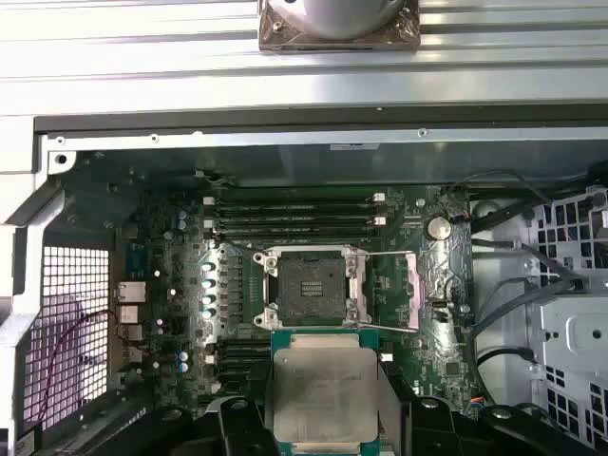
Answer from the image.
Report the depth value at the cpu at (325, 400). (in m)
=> 0.16 m.
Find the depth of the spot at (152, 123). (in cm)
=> Roughly 19 cm from the viewpoint.
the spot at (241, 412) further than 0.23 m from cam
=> no
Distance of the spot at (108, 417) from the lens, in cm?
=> About 27 cm from the camera.
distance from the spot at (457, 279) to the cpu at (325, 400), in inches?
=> Roughly 9 in.
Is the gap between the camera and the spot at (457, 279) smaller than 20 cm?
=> no
